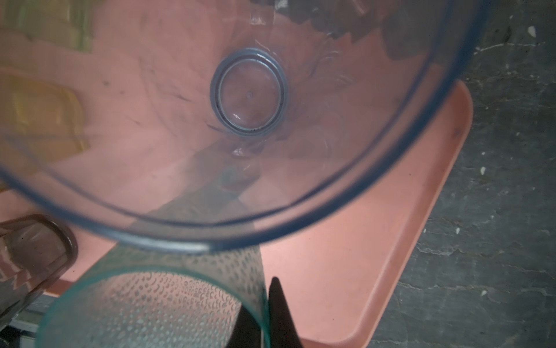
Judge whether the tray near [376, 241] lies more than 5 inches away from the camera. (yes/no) Yes
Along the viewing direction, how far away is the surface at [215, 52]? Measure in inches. 6.0 inches
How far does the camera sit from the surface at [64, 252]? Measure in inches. 6.8 inches
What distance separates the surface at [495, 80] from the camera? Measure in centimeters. 16.0 centimeters
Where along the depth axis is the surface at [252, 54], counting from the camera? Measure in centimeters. 15.2 centimeters
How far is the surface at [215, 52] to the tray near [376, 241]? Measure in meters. 0.210 meters
